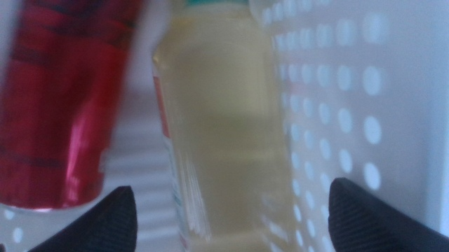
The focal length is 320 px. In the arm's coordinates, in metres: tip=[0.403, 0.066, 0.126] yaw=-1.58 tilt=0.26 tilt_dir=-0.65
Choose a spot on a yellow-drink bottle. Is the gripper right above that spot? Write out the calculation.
Yellow-drink bottle: at (224, 119)
Spot straight below the gripper: (212, 158)
Error right in the picture ≈ 0.009 m
Error up in the picture ≈ 0.023 m
Picture right, in the arm's axes = (cos(yaw), sin(yaw)) = (cos(-1.58), sin(-1.58)) = (-0.009, -1.000)
Picture up, in the arm's axes = (-sin(yaw), cos(yaw)) = (1.000, -0.009)
Move = error right · picture right + error up · picture up = 0.009 · (-0.009, -1.000) + 0.023 · (1.000, -0.009) = (0.023, -0.009) m
New position = tip + move = (0.403, 0.066) + (0.023, -0.009) = (0.426, 0.057) m
Distance to move = √(0.023² + (-0.009)²) = 0.025 m
Lined up (within 0.02 m)? 0.025 ≥ 0.02, so no
